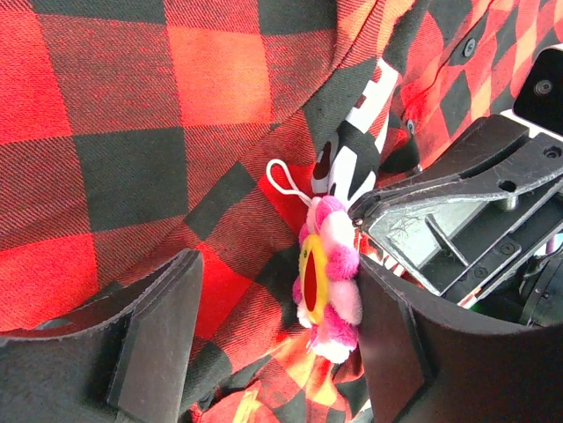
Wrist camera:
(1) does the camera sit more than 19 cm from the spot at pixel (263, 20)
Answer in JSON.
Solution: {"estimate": false}
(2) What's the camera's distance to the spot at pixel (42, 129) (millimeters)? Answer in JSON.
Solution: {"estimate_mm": 109}
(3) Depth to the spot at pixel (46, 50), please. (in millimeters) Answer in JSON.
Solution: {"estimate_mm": 103}
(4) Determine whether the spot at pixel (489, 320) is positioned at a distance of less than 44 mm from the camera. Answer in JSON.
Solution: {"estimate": false}
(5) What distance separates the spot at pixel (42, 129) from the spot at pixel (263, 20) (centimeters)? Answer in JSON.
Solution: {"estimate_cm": 8.9}
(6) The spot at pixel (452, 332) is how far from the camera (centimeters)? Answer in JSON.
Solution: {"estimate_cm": 6.0}
